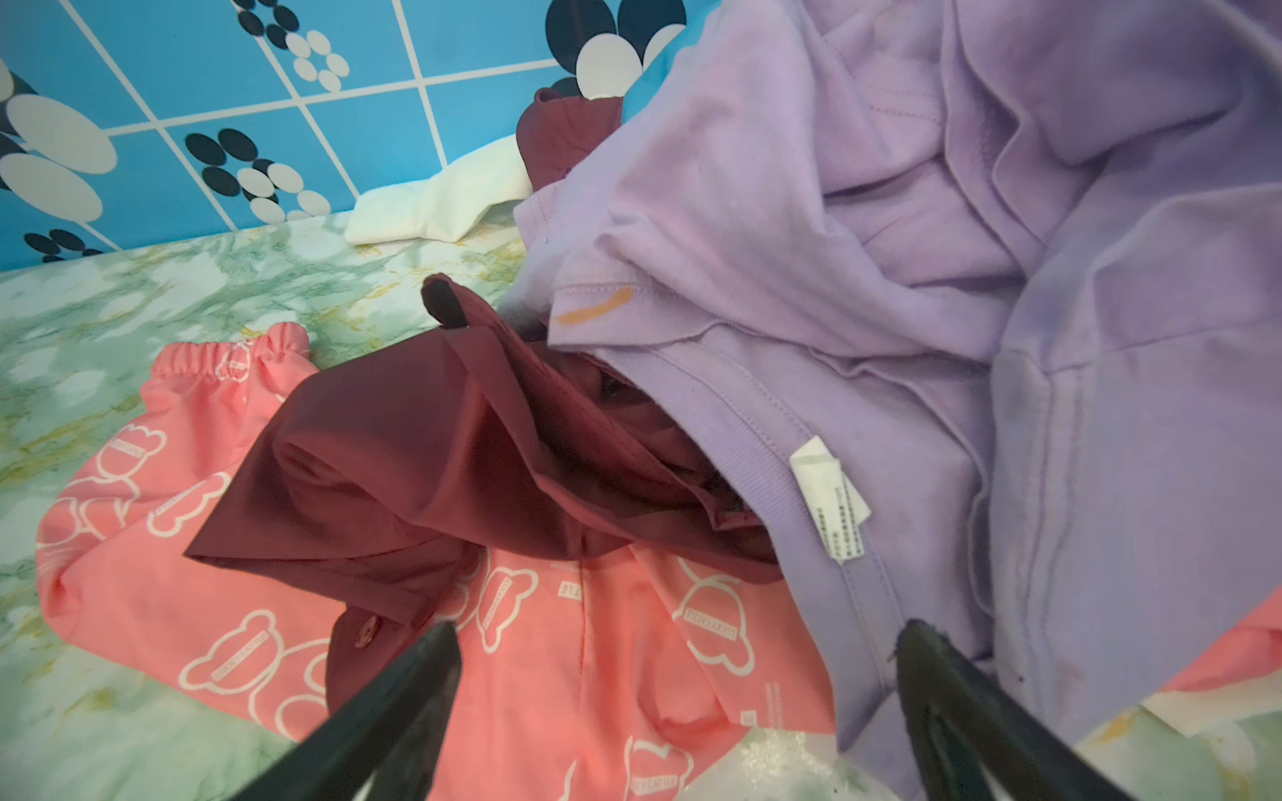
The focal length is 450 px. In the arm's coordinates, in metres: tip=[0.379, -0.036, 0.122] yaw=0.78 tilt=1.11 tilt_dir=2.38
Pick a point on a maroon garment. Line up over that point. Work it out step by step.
Maroon garment: at (465, 440)
Going straight down, the gripper lands at: (682, 685)
Gap right in the picture ≈ -0.070 m
Gap up in the picture ≈ 0.060 m
Picture right, in the arm's axes = (cos(yaw), sin(yaw)) = (cos(0.78), sin(0.78)) = (0.711, 0.703)
Picture up, in the arm's axes = (-sin(yaw), cos(yaw)) = (-0.703, 0.711)
Move = gap right × picture right + gap up × picture up = -0.070 × (0.711, 0.703) + 0.060 × (-0.703, 0.711) = (-0.092, -0.007) m
Goal = tip + move = (0.379, -0.036) + (-0.092, -0.007) = (0.287, -0.043) m
Length of the move = √((-0.092)² + (-0.007)²) = 0.092 m
Lined up already (within 0.02 m)? 0.092 ≥ 0.02, so no
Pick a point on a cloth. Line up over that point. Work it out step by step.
Cloth: at (220, 632)
Going straight down, the gripper lands at: (682, 685)
Gap right in the picture ≈ -0.199 m
Gap up in the picture ≈ 0.021 m
Picture right, in the arm's axes = (cos(yaw), sin(yaw)) = (cos(0.78), sin(0.78)) = (0.711, 0.703)
Picture up, in the arm's axes = (-sin(yaw), cos(yaw)) = (-0.703, 0.711)
Move = gap right × picture right + gap up × picture up = -0.199 × (0.711, 0.703) + 0.021 × (-0.703, 0.711) = (-0.156, -0.125) m
Goal = tip + move = (0.379, -0.036) + (-0.156, -0.125) = (0.223, -0.161) m
Length of the move = √((-0.156)² + (-0.125)²) = 0.200 m
Lined up already (within 0.02 m)? 0.200 ≥ 0.02, so no
